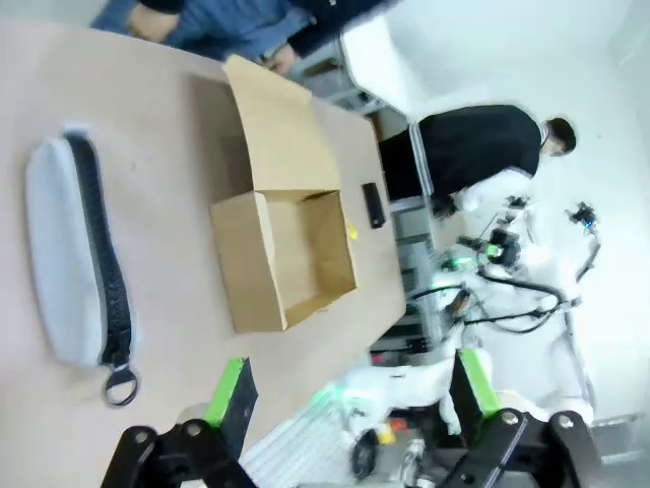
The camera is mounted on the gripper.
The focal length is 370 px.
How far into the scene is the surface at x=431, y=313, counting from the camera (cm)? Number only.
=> 186.5
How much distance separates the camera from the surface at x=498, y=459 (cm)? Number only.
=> 7.5
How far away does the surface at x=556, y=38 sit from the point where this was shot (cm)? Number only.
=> 219.6
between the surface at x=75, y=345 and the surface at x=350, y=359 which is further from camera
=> surface at x=350, y=359
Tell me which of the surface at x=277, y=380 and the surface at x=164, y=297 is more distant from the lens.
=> surface at x=277, y=380
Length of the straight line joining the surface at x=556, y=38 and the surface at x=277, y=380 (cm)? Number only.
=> 317.3
